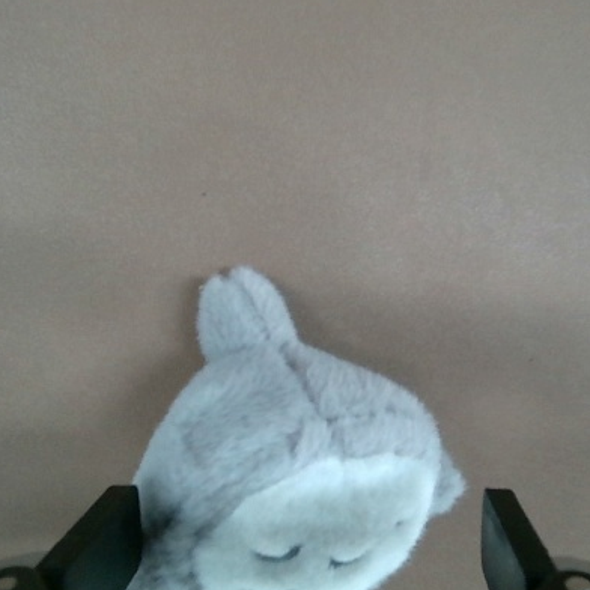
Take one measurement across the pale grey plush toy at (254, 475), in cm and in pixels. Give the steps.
Actual size ≈ 7.8 cm
Opposite edges: (152, 439), (419, 535)
Size in the image = sqrt((419 - 152)^2 + (535 - 439)^2) = 284 px
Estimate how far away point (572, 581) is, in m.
0.108
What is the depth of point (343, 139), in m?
0.197
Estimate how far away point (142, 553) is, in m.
0.152
